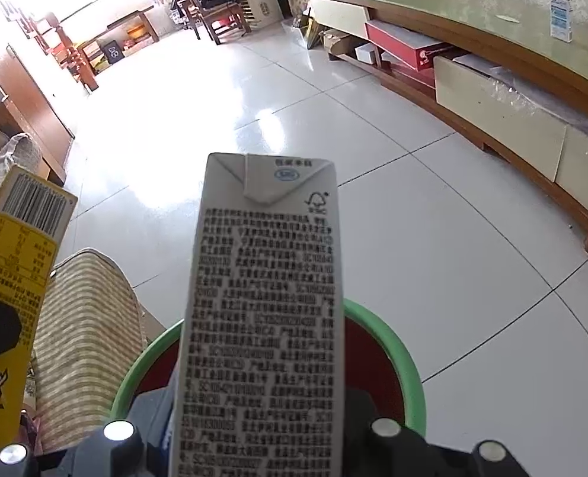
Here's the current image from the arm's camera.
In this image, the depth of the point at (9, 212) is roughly 114 millimeters.
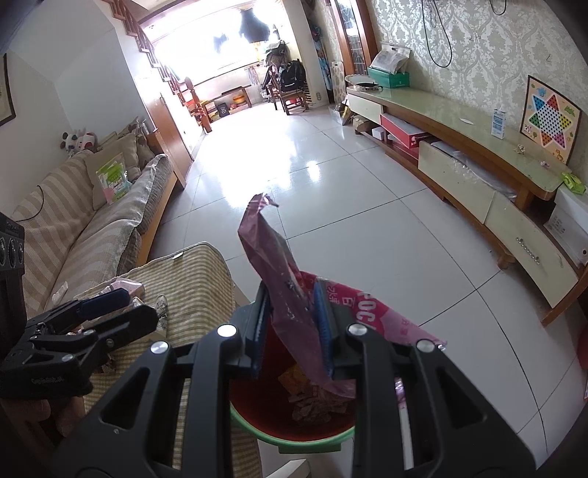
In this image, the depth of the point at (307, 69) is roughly 2268 millimeters.
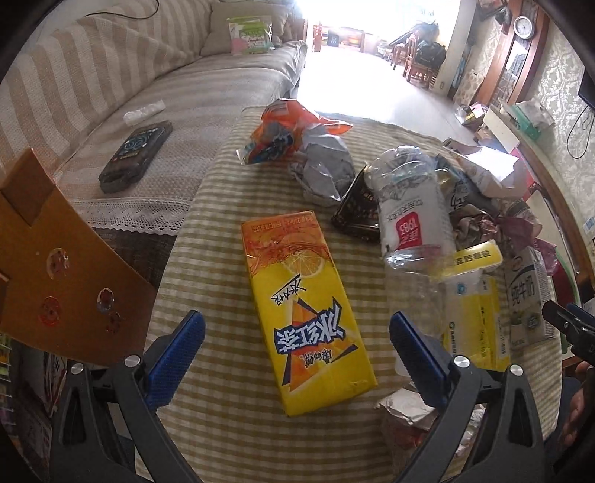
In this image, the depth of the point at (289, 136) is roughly 208 millimeters.
